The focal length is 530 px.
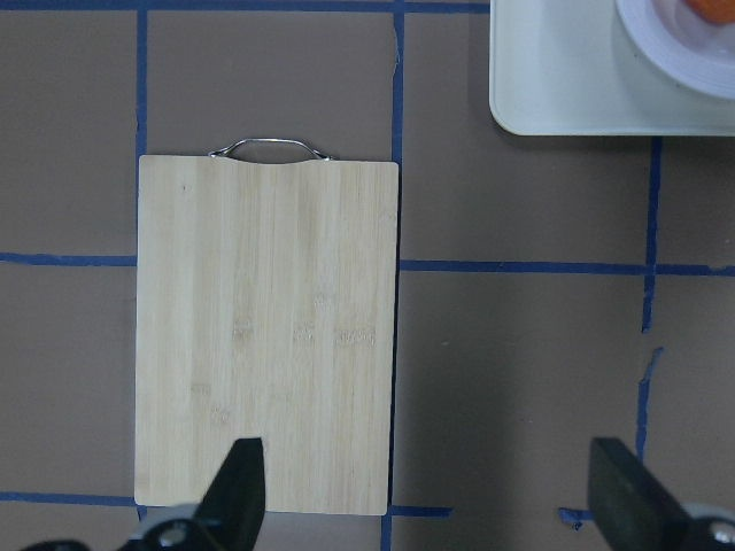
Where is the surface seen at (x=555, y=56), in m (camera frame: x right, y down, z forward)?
(0.169, -0.203, 0.488)

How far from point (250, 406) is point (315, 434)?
0.066 metres

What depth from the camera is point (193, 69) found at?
499 mm

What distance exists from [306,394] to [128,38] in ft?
1.225

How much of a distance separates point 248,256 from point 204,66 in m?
0.183

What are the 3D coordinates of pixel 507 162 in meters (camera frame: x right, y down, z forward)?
(0.127, -0.107, 0.496)

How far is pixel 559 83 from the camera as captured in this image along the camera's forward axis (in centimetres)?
48.9

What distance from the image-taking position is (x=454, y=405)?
507 mm

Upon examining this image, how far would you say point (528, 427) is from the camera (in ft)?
1.658

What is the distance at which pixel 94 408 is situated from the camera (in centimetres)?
51.7

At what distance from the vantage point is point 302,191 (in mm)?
493

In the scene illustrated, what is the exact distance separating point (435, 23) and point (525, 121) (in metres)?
0.122

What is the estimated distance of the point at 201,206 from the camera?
495 mm

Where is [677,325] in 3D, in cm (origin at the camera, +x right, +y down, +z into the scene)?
(28.5, 4.5, 49.5)

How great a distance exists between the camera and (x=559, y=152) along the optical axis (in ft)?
1.621

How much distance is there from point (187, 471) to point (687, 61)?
600 mm

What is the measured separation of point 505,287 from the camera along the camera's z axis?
50.0 centimetres

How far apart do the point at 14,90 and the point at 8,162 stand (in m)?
0.069

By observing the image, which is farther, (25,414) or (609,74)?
(25,414)
